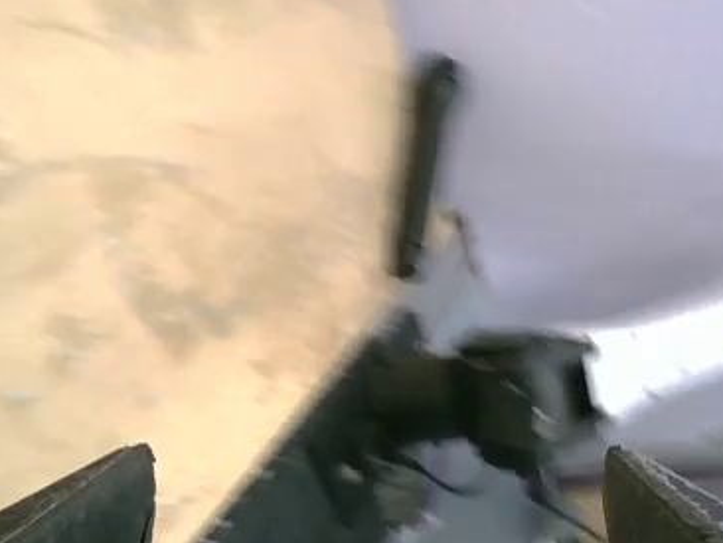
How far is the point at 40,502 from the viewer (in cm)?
11.1

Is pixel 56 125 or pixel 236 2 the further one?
pixel 236 2

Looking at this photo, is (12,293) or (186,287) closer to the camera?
(12,293)

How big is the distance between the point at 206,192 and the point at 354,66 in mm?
231

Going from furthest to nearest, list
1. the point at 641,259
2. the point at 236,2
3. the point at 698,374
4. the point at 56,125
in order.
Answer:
the point at 641,259, the point at 698,374, the point at 236,2, the point at 56,125

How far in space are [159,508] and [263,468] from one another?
0.08m

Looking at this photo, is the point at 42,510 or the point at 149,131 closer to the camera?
the point at 42,510

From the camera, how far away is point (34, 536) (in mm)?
100

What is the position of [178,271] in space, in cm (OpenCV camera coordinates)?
(-8.8, 0.1, 38.0)

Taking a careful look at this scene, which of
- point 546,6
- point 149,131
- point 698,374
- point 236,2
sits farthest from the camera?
point 546,6

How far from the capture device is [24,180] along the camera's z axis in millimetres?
308

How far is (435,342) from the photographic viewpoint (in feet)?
2.17

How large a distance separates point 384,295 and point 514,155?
0.813 feet

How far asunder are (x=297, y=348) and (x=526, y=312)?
405mm

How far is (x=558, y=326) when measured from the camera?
0.80m

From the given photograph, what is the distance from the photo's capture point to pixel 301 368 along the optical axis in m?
0.47

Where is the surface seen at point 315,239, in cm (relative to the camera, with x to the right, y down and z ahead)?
(-2.9, -2.0, 50.5)

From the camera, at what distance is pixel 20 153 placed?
0.31 metres

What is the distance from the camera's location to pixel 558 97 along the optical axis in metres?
0.71

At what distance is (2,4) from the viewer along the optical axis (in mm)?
313

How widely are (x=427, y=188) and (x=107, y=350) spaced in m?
0.37

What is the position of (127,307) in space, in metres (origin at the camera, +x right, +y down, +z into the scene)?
(-0.102, 0.016, 0.346)

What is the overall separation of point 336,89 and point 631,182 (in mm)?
315
